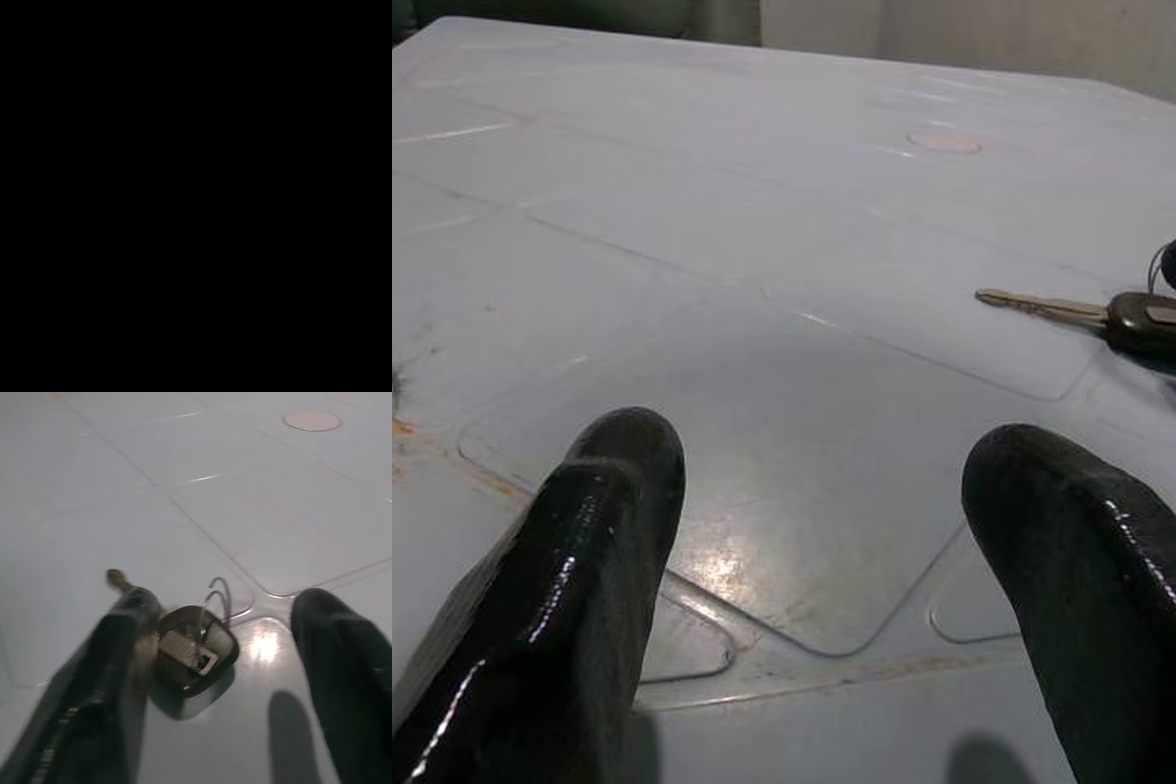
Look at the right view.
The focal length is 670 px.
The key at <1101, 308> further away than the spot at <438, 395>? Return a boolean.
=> True
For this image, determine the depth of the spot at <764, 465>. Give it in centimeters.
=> Approx. 15.9 centimeters
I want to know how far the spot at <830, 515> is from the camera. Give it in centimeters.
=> Approx. 14.8 centimeters
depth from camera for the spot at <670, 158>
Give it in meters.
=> Approx. 0.352 meters
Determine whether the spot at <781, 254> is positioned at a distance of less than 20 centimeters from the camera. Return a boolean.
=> False
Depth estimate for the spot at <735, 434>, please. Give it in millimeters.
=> Approx. 168 millimeters
